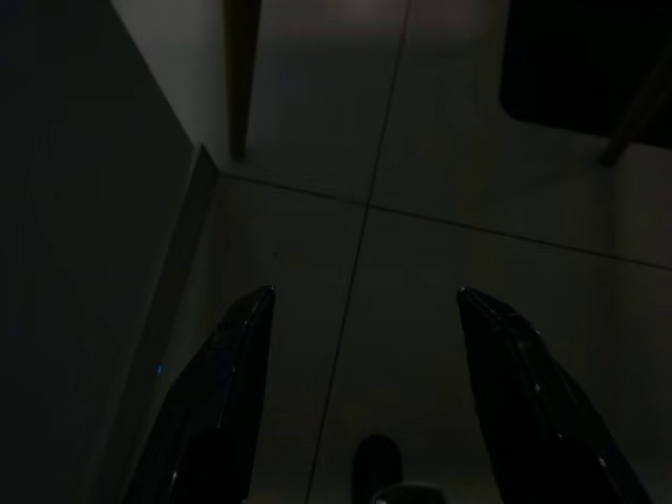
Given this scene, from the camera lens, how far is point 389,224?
0.739m

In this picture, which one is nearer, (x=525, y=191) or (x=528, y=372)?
(x=528, y=372)

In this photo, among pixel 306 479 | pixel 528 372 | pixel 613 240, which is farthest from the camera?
pixel 613 240

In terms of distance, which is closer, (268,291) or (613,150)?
(268,291)

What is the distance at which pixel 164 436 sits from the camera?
0.214 feet

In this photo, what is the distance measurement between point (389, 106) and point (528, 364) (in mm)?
787

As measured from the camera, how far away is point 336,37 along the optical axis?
0.831 meters

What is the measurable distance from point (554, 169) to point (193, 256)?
681 millimetres

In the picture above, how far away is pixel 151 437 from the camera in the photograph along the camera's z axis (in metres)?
0.065

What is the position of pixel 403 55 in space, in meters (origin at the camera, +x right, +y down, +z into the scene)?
(0.132, -0.388, 0.827)

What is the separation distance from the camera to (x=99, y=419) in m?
0.514

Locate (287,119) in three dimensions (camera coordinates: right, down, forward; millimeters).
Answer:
(-92, -248, 786)

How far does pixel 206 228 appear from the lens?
0.721 metres

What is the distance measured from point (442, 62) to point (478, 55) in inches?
2.96

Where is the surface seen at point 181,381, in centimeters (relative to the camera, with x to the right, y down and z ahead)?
(-2.7, 2.3, 7.3)

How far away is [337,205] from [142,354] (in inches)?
15.38

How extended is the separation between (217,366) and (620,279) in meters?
0.869

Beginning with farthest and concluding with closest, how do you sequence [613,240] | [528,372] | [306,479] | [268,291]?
1. [613,240]
2. [306,479]
3. [268,291]
4. [528,372]

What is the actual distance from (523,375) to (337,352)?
1.991ft

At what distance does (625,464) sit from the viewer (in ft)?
0.200

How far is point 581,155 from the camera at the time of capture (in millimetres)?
802

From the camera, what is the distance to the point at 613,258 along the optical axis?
76.7 cm

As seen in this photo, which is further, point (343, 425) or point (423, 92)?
point (423, 92)
